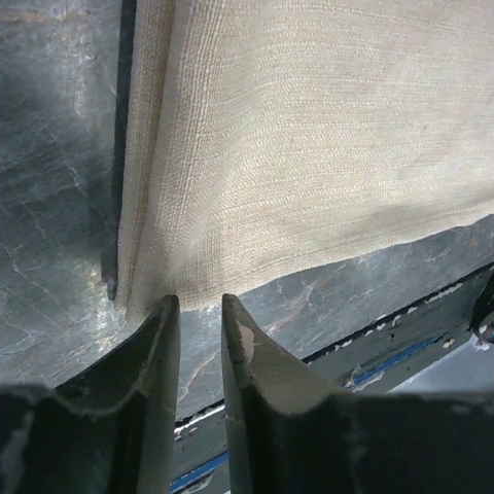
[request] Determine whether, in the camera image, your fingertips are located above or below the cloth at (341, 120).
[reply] Below
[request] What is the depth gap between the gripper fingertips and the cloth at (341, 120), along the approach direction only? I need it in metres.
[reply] 0.054 metres
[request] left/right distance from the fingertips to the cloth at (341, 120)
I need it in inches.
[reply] Right by 2.0 inches
